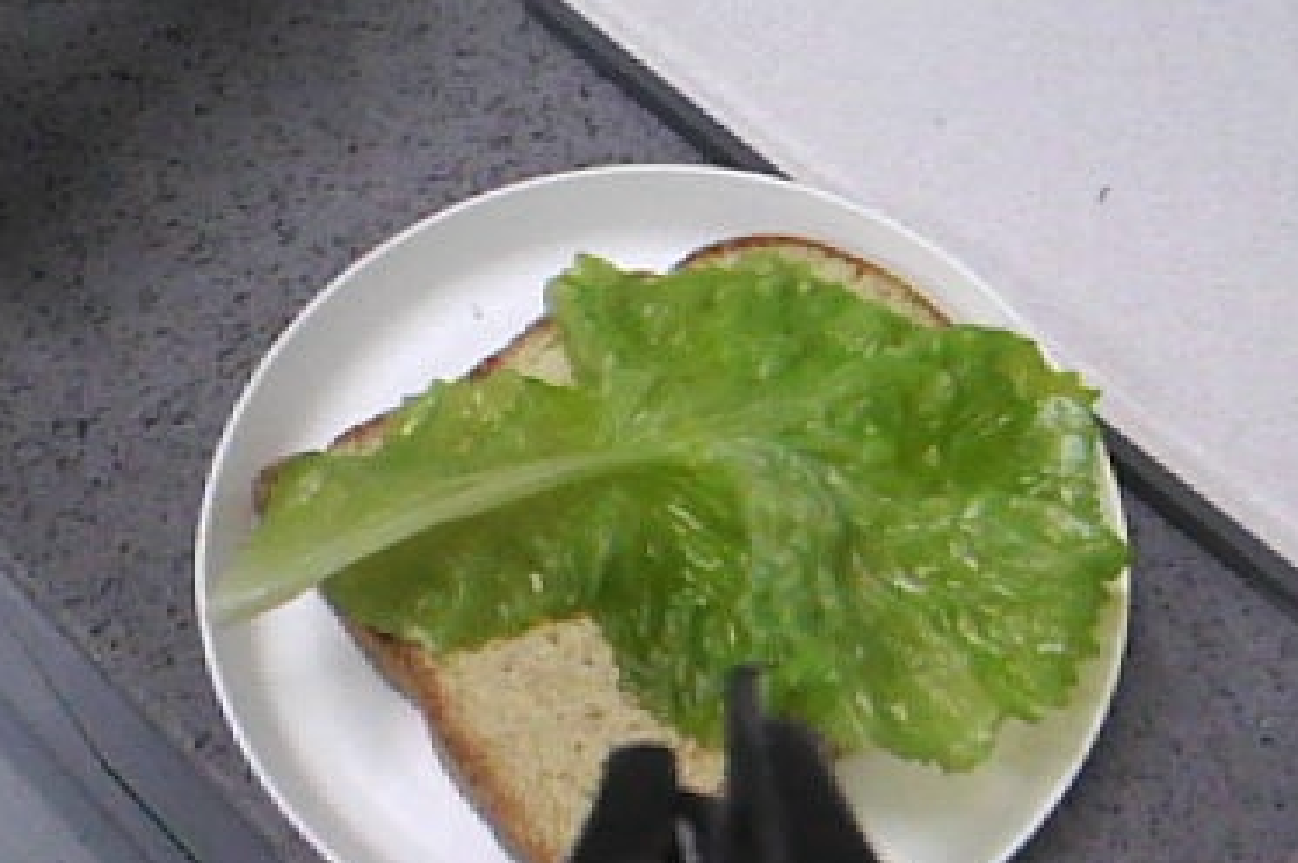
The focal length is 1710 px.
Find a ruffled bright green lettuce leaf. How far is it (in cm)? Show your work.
Pixel: (829, 492)
Edge pixels: (401, 412), (1107, 588)
Size in the image = sqrt((1107 - 401)**2 + (588 - 412)**2) = 728 px
Physical size ~ 13.7 cm
Depth = focal length * physical size / size in the image = 1710 * 13.7 / 728 = 32.2 cm
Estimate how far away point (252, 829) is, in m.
0.326
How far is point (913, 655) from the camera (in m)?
0.301
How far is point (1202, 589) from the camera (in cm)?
36.2
